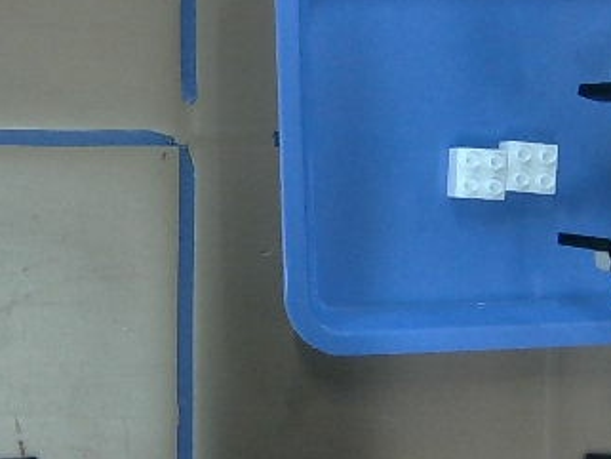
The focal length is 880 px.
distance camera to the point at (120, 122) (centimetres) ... 55.4
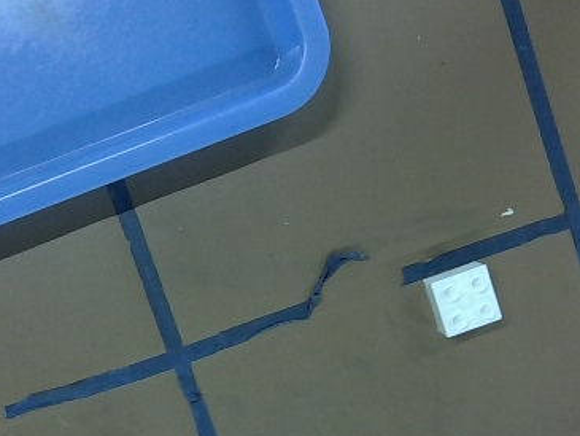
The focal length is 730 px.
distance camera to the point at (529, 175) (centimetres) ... 41.7
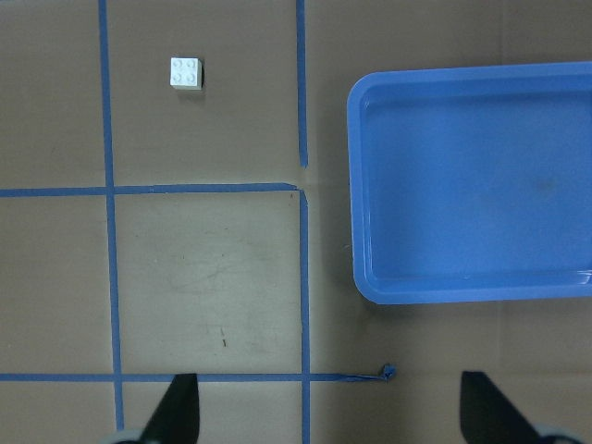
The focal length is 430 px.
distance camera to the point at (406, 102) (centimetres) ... 51.2
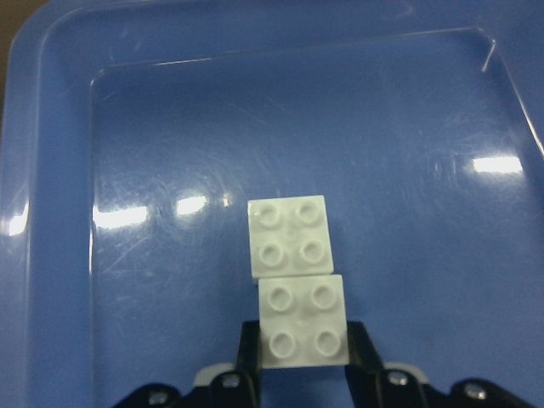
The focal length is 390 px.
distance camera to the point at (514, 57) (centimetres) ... 20.4
